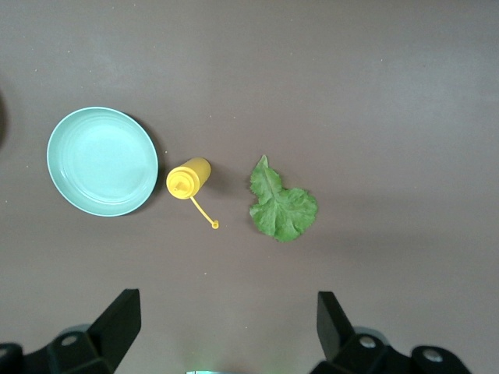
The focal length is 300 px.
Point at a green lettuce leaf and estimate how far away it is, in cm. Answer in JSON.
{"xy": [283, 213], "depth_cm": 57.6}
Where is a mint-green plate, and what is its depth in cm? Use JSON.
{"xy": [101, 153], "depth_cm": 55.4}
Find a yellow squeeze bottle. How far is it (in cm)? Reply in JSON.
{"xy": [185, 178], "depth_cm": 41.5}
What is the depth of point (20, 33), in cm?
51.4
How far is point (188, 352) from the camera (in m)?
0.657
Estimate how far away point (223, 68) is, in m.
0.526
